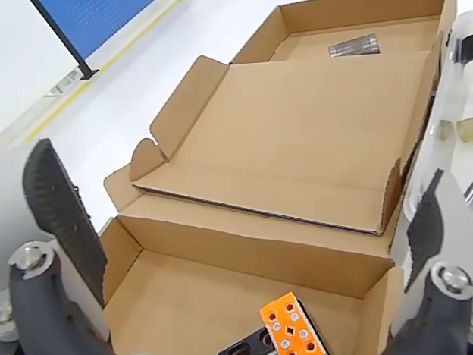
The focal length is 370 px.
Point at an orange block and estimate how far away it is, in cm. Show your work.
Position in the image: (293, 333)
Edge pixels: (274, 345), (311, 325)
Span in the image = √((311 - 274)² + (345 - 325)²) = 42 px
Physical span ≈ 3.2 cm
Depth = focal length · physical span / span in the image = 370 · 3.2 / 42 = 28.2 cm
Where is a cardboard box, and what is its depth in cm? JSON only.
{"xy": [255, 171], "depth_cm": 42.9}
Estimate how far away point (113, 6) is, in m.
3.25
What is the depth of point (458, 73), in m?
0.39
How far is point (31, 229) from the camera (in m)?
0.08
